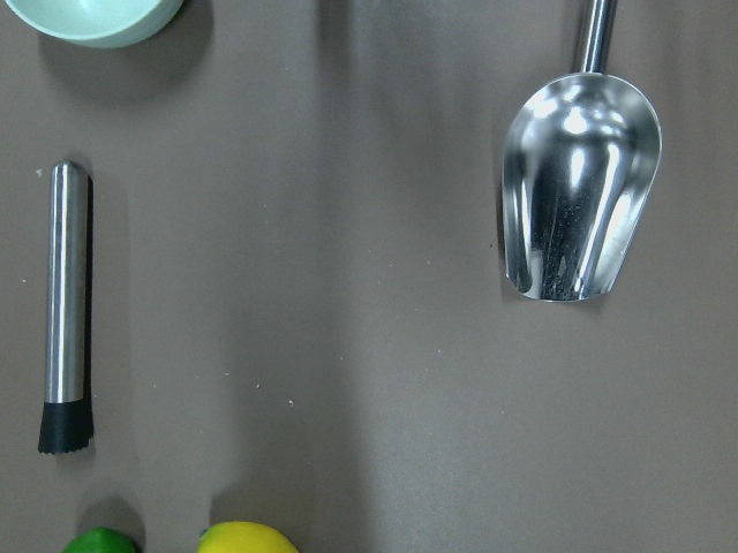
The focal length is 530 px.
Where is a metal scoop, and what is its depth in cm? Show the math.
Location: (582, 146)
Opposite edges: (511, 127), (653, 178)
Size in pixels = √((653 − 511)² + (178 − 127)²) = 151 px
Real size ≈ 9.5 cm
Distance from the camera = focal length × real size / size in pixels = 530 × 9.5 / 151 = 33.3 cm
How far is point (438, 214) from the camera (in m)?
0.38
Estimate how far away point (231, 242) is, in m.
0.39
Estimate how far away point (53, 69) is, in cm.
39.9
